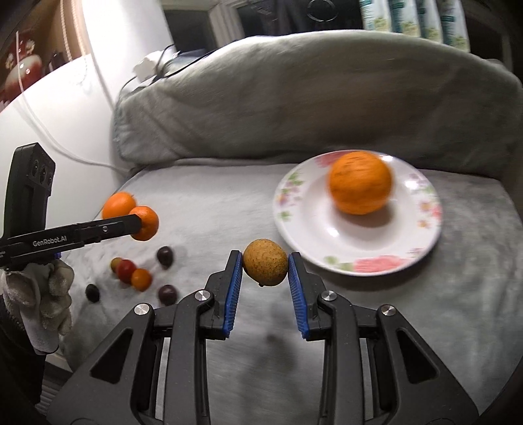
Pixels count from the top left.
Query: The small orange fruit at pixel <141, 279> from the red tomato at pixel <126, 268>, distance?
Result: 30 mm
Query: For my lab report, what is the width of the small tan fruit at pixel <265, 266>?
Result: 29 mm
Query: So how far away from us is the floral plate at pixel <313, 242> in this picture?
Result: 179 mm
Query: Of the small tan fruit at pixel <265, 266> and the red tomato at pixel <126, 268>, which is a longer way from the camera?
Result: the red tomato
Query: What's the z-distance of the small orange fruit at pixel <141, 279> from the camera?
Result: 193 mm
